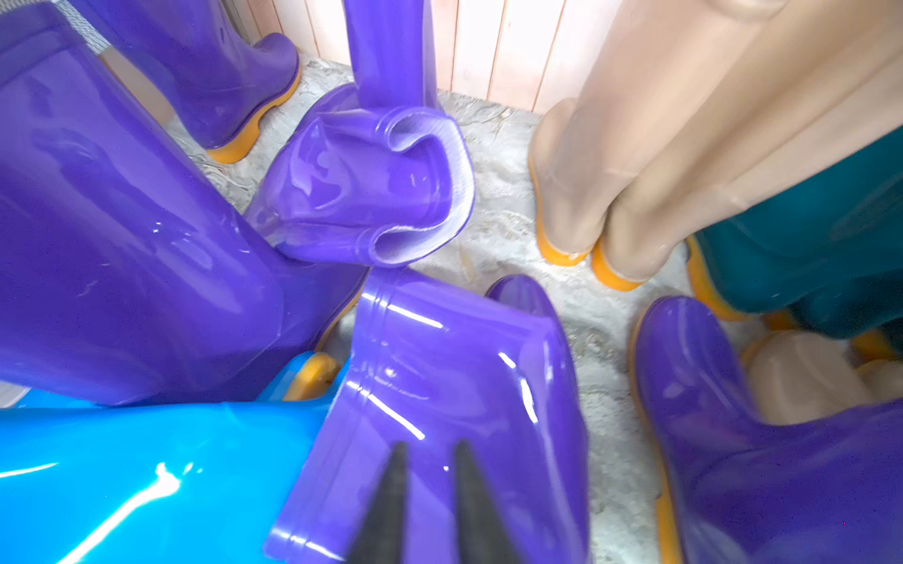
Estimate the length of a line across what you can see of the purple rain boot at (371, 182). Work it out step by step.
Real size ≈ 14.5 cm
Endpoints: (335, 261), (433, 52)
Size in the image = sqrt((433 - 335)^2 + (261 - 52)^2) = 231 px
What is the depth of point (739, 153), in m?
0.216
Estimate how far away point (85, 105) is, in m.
0.159
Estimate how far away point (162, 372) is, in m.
0.184
